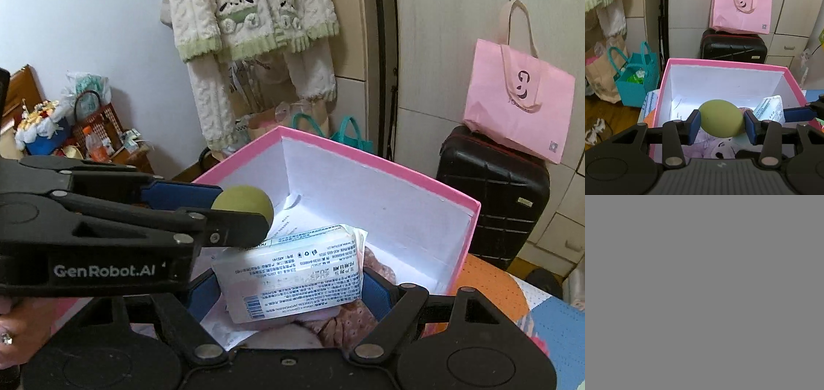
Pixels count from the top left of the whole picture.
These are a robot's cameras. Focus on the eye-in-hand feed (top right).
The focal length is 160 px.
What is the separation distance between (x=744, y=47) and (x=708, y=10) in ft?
0.99

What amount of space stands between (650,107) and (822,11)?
125.4 centimetres

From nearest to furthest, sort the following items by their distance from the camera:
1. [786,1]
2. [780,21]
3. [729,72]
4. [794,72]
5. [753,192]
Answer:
1. [753,192]
2. [729,72]
3. [786,1]
4. [780,21]
5. [794,72]

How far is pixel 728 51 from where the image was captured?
2.625 feet

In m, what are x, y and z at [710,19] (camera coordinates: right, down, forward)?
(0.028, -0.398, 0.781)

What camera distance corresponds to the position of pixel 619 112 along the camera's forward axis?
3.491ft

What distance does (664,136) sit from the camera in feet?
0.30

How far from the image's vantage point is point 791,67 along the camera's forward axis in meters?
1.19

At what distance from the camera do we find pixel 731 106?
162mm

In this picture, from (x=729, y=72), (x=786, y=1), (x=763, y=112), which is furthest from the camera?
(x=786, y=1)

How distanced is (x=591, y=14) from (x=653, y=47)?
543 mm

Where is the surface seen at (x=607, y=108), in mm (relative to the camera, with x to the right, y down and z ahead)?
(-720, 101, 1073)

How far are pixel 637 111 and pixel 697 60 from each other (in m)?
0.97

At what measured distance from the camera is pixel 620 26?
0.88 meters

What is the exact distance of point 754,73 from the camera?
0.877 ft

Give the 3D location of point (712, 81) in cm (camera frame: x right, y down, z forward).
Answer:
(1.4, -2.8, 28.0)

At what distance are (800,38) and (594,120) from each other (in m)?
1.62

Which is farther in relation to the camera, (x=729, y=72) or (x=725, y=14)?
(x=725, y=14)

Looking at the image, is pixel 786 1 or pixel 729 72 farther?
pixel 786 1

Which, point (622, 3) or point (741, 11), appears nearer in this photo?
point (741, 11)

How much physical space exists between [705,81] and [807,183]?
0.811ft

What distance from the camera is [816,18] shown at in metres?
0.89

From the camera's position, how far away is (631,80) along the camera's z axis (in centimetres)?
88.2
